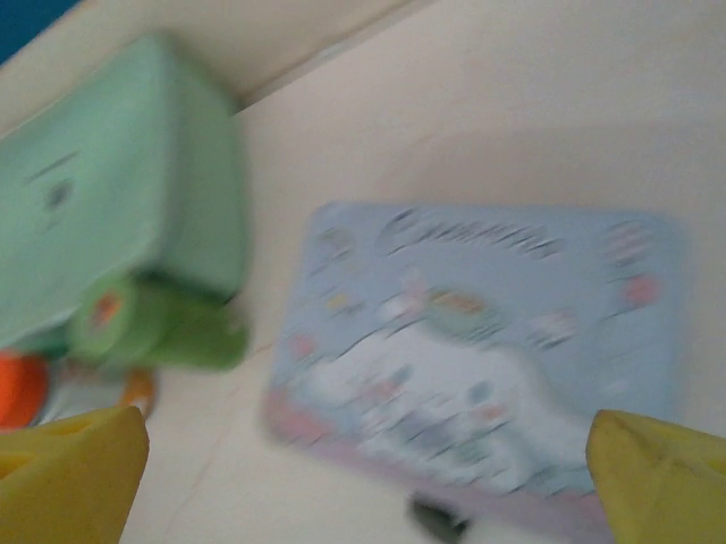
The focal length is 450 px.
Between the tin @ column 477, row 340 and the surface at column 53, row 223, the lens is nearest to the tin @ column 477, row 340.
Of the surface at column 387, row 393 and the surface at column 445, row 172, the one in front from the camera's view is the surface at column 387, row 393.
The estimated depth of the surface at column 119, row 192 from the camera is 314 mm.
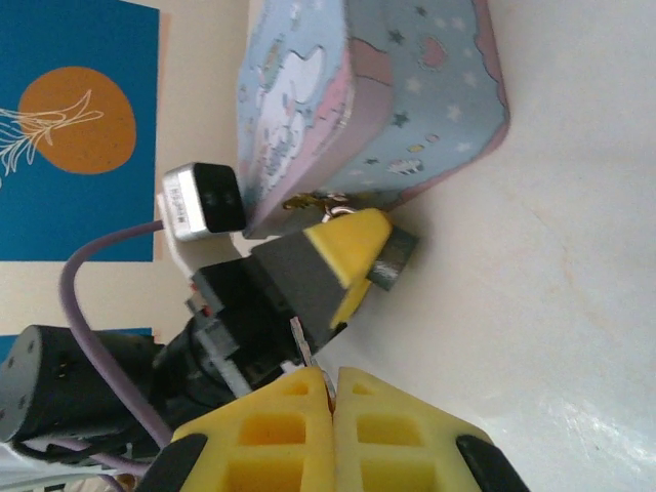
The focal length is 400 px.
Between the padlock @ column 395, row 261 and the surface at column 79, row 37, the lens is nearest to the padlock @ column 395, row 261.
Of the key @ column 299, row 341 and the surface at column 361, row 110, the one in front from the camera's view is the surface at column 361, row 110.
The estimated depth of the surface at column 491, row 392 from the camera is 170 mm.
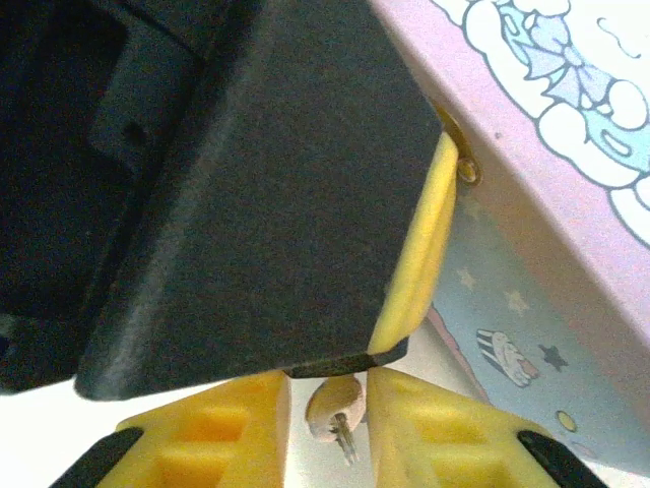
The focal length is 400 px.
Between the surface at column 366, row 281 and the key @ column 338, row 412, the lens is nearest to the surface at column 366, row 281.
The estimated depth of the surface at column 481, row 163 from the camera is 75 mm.
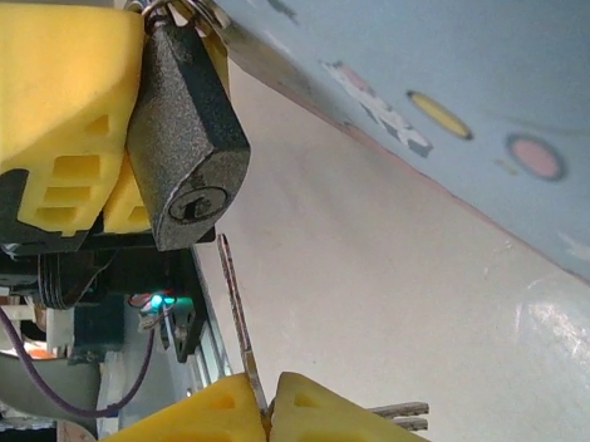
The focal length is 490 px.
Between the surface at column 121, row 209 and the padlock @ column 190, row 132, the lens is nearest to the padlock @ column 190, row 132.
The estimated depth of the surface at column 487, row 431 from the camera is 142 mm.
